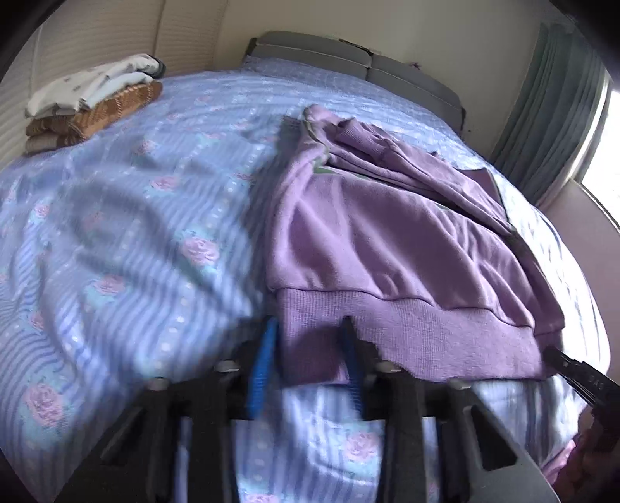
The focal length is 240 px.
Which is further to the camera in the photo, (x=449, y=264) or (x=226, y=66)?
(x=226, y=66)

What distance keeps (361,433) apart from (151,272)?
0.135 metres

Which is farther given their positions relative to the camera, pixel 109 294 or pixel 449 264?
pixel 449 264

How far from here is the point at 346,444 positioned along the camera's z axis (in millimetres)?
89

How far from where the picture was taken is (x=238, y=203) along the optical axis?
0.156 metres

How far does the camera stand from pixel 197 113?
0.264 meters

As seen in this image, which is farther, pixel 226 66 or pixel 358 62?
pixel 226 66

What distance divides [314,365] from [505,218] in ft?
1.099

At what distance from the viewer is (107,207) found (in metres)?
0.127

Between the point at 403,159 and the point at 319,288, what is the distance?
192mm

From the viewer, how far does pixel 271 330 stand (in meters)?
0.104

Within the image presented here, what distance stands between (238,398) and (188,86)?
638mm

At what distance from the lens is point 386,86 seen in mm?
1368

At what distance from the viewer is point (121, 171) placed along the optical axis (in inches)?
5.85

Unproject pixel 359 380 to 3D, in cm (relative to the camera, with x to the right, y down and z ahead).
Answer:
(1.8, 3.9, 7.2)

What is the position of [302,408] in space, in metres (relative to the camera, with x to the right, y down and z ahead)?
(-0.002, 0.066, 0.094)

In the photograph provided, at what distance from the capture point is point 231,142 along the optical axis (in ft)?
0.688

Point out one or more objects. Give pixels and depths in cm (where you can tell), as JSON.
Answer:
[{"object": "grey headboard", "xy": [348, 58]}, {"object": "purple sweatshirt", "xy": [387, 232], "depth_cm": 17.7}, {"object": "window", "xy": [605, 161]}]
